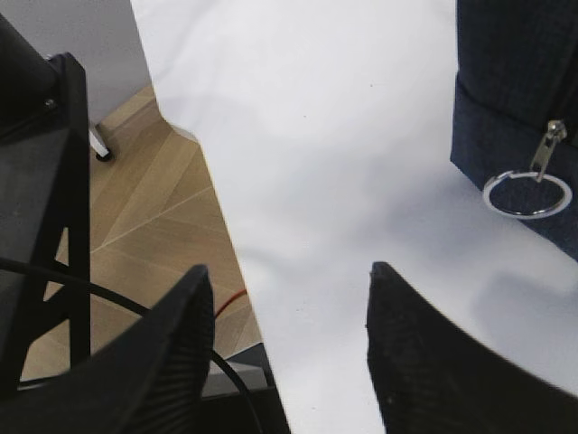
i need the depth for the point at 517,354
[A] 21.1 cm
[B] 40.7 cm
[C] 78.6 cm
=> A
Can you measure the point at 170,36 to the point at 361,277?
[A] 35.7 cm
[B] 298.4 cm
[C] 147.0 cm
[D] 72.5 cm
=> A
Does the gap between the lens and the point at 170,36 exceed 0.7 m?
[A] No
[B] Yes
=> A
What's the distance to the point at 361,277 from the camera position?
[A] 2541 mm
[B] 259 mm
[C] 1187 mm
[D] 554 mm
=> B
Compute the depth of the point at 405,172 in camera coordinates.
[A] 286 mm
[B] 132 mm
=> A
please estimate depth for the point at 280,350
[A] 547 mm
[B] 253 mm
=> B
